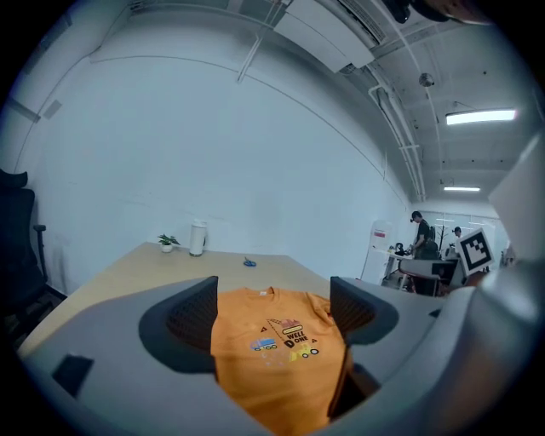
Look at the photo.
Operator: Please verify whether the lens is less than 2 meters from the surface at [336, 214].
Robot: Yes
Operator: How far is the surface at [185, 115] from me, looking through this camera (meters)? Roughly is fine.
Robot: It's 0.59 meters away.
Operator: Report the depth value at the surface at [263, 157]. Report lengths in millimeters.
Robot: It's 862 millimeters away.
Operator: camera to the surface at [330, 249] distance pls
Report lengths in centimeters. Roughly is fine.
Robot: Close to 129 centimeters.
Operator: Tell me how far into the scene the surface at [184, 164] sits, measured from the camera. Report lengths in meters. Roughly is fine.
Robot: The surface at [184, 164] sits about 0.64 meters away.
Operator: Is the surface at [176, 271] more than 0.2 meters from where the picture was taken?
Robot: Yes
